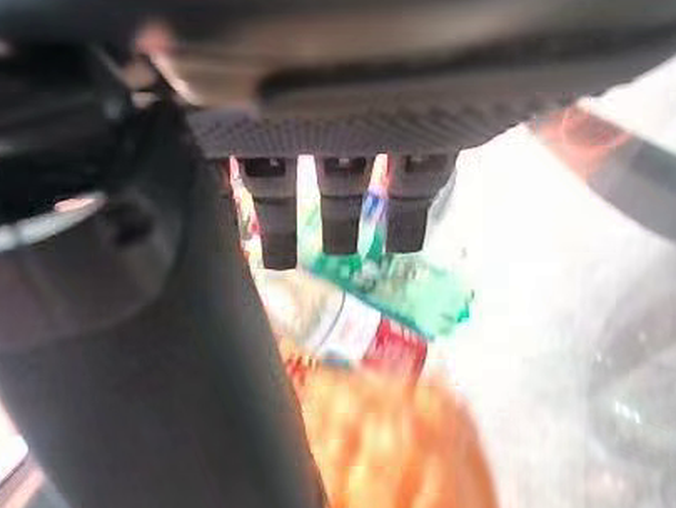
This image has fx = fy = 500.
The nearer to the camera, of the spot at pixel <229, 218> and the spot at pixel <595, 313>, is the spot at pixel <229, 218>.
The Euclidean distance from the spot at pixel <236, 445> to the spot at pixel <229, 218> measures 0.029 m.
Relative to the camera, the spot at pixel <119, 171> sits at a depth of 0.050 m.
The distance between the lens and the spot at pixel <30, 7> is 0.044 m.
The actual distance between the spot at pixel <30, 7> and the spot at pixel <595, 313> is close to 0.298 m.
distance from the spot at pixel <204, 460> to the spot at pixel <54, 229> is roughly 0.032 m
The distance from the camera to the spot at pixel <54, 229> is 0.045 m.
